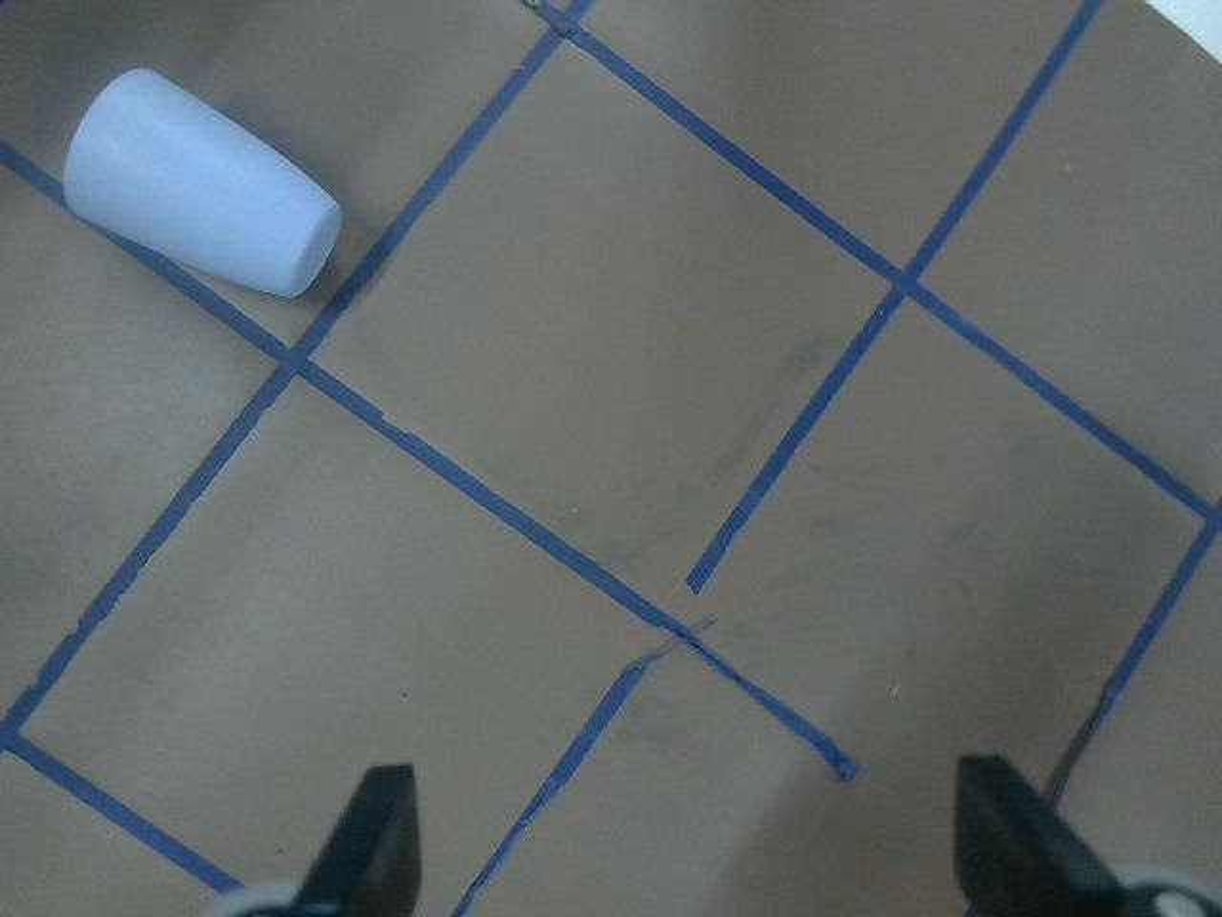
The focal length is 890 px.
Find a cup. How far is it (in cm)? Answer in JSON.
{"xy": [159, 170], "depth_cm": 39.8}
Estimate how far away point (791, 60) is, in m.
0.506
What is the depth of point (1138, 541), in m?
0.514
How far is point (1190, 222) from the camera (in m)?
0.527
